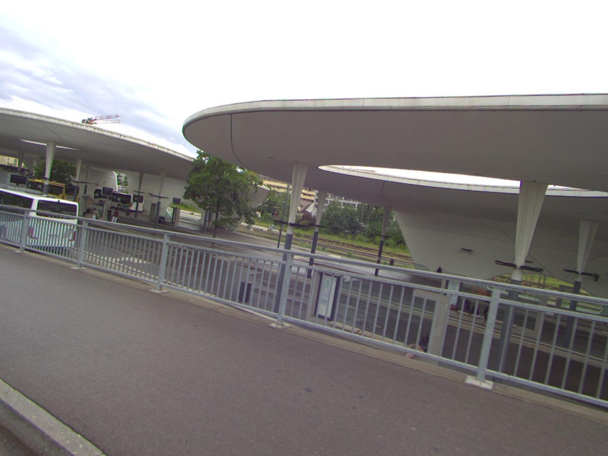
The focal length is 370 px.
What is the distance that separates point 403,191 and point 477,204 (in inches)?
173

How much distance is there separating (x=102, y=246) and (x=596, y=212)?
21022mm

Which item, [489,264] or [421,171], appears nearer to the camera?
[421,171]

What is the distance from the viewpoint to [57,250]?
811cm

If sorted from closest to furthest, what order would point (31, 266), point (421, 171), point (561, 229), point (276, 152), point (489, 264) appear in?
point (31, 266)
point (421, 171)
point (276, 152)
point (561, 229)
point (489, 264)

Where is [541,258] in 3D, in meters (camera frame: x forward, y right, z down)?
(38.07, 24.29, 3.06)

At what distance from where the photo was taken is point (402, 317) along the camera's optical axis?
21.0 m

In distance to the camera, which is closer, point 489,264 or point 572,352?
point 572,352

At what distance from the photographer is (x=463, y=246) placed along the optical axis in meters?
42.0

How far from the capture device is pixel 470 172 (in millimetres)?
12540

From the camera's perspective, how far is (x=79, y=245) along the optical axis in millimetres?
7653

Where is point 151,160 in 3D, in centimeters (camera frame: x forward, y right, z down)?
(3055, -1230, -526)

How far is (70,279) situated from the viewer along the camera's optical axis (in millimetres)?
6503

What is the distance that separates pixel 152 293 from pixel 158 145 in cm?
1433

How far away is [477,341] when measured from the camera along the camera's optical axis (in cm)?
1843

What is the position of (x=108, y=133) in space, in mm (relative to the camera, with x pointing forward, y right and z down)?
(24872, -12851, -5980)

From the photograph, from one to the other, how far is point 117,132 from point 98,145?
7.34ft

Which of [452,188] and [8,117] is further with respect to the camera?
[8,117]

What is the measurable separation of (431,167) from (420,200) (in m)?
12.3

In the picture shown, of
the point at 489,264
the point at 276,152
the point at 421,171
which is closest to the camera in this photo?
the point at 421,171

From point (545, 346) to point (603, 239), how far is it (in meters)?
17.9

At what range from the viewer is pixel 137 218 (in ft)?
180

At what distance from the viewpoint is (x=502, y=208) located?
21.9m
